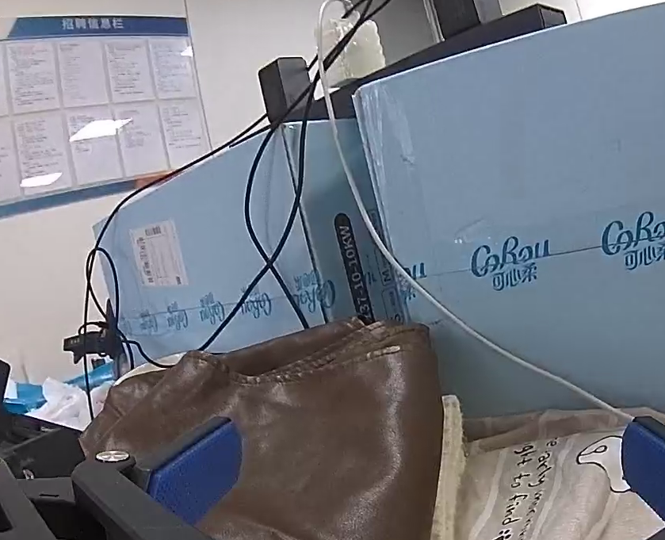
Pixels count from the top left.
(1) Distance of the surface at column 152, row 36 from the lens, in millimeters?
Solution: approx. 2445 millimeters
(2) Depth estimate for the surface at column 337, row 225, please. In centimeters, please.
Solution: approx. 48.3 centimeters
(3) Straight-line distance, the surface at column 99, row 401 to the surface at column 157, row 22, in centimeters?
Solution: approx. 219.7 centimeters
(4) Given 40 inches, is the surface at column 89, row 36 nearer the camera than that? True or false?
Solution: false
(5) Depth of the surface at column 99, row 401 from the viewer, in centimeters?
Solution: approx. 75.1 centimeters
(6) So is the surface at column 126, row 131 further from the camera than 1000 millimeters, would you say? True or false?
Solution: true
